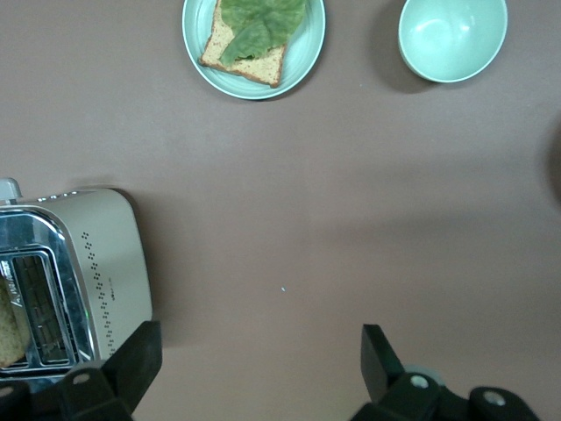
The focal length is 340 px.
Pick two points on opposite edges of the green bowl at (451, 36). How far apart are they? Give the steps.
Actual size ≈ 13.0 cm
Opposite edges: (398, 41), (503, 41)
Size in pixels = 503 - 398 = 105 px
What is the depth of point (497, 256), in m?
0.539
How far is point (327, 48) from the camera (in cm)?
49.1
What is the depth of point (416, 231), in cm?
53.7
